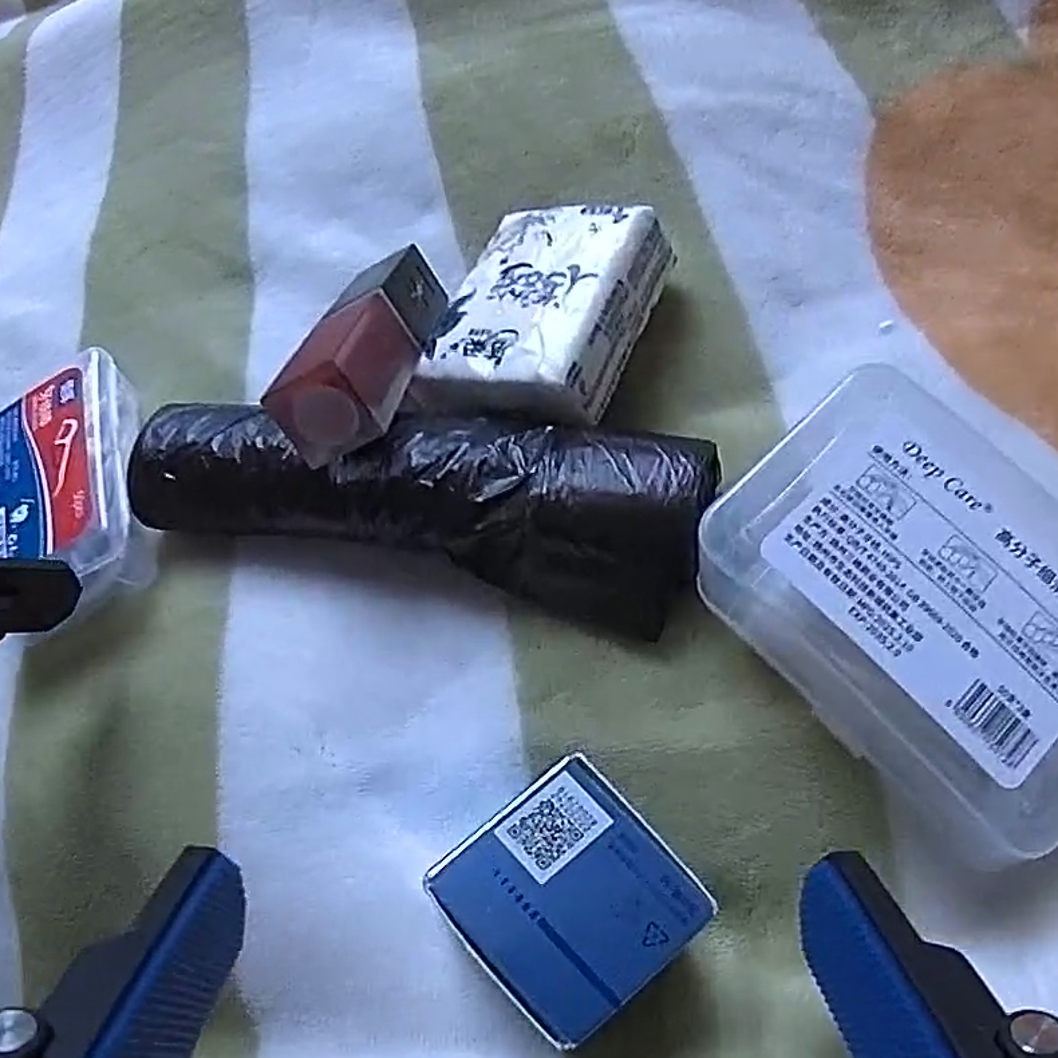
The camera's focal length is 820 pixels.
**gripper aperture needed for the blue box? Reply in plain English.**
roughly 3.5 cm

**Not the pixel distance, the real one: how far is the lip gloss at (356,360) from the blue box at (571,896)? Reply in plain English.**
About 11.5 cm.

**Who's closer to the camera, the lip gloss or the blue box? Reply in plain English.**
The closer one is the blue box.

